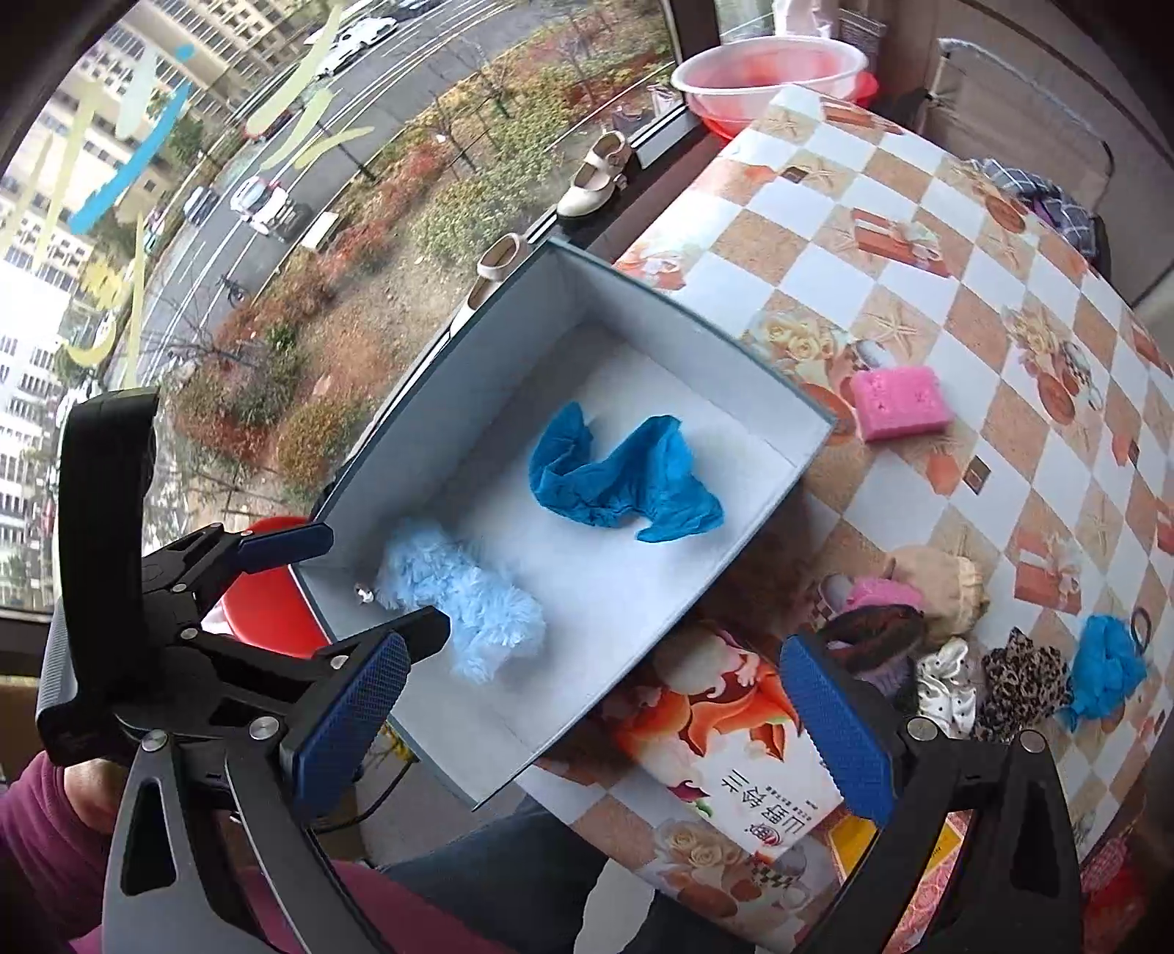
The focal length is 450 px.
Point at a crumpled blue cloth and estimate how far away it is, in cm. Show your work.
Pixel: (624, 478)
Edge pixels: (528, 461), (704, 485)
Size in the image = sqrt((704 - 528)^2 + (485 - 461)^2) = 178 px
Real size: about 11.1 cm
Depth = focal length * real size / size in the image = 450 * 11.1 / 178 = 28.1 cm
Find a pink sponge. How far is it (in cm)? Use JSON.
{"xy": [899, 404], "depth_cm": 24.9}
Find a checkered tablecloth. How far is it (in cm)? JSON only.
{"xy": [916, 219], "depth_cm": 27.4}
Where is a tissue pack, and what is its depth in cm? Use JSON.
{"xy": [734, 800], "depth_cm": 20.1}
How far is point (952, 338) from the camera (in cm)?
26.0
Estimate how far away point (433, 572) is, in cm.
29.9
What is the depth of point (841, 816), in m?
0.221
